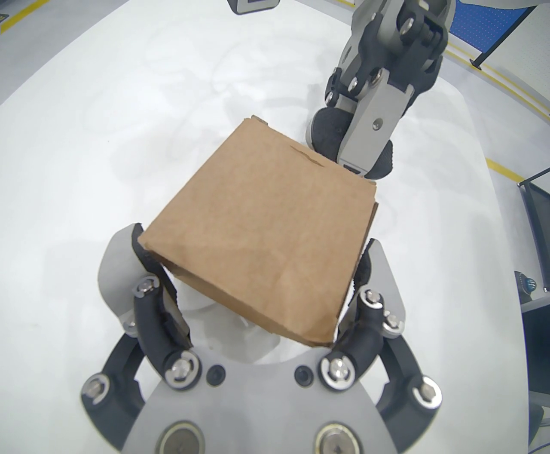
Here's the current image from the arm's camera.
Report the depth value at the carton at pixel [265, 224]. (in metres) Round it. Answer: About 0.09m from the camera.
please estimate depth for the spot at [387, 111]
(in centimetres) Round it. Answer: Around 11cm.
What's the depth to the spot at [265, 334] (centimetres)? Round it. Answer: It's 15cm away.
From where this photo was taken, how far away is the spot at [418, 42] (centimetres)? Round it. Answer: About 9cm.
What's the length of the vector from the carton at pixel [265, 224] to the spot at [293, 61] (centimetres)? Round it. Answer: Close to 30cm.
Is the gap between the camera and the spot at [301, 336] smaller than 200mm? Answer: yes
